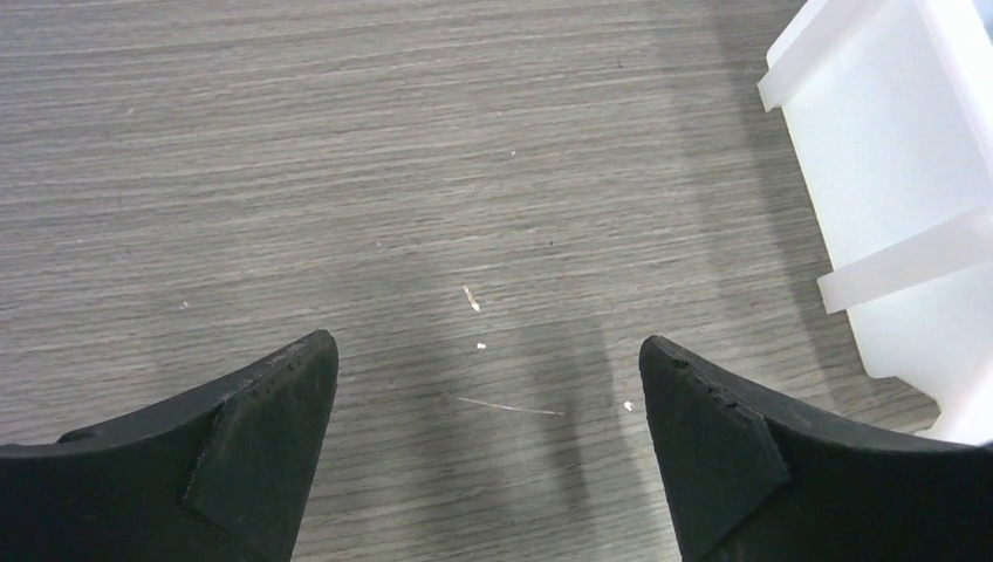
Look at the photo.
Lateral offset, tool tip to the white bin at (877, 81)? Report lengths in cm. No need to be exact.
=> Looks like 13 centimeters right.
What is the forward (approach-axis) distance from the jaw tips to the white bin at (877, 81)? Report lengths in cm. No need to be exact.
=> 8 centimeters more.
